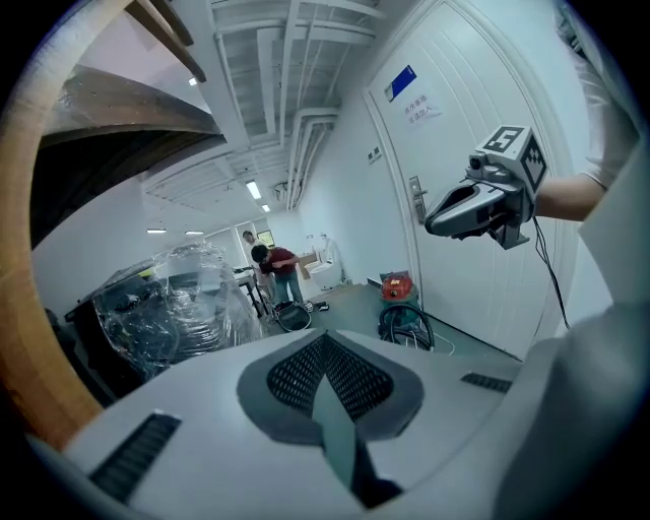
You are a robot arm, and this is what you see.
The point at (x=435, y=207) and the red cleaner at (x=397, y=286): which one is nearer to the camera? Answer in a sentence.
=> The point at (x=435, y=207) and the red cleaner at (x=397, y=286) differ in depth, and the closer of them is the point at (x=435, y=207).
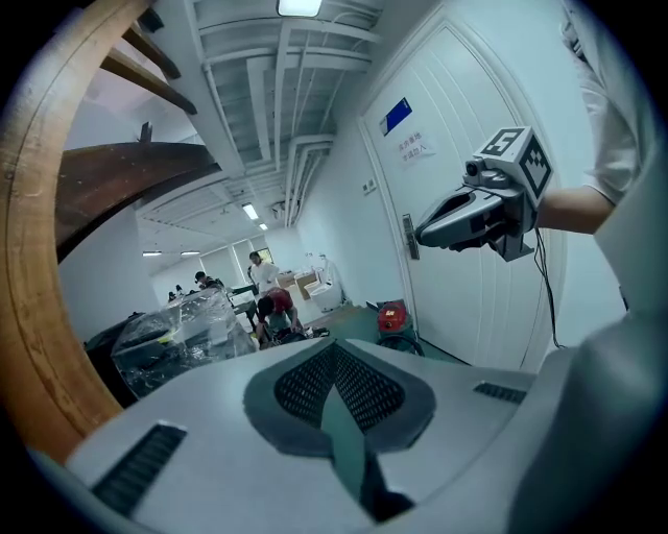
The point at (x=360, y=275) and the red vacuum cleaner at (x=392, y=316): which one is nearer to the camera? Answer in a sentence.
=> The point at (x=360, y=275) and the red vacuum cleaner at (x=392, y=316) differ in depth, and the closer of them is the red vacuum cleaner at (x=392, y=316).
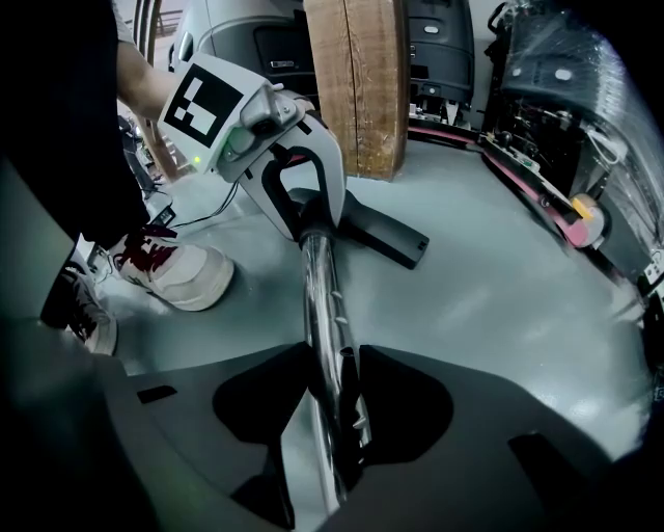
The point at (x=263, y=237) and the chrome metal vacuum wand at (x=316, y=280): which one is nearer to the camera? Answer in a sentence.
=> The point at (x=263, y=237) and the chrome metal vacuum wand at (x=316, y=280) differ in depth, and the closer of them is the chrome metal vacuum wand at (x=316, y=280).
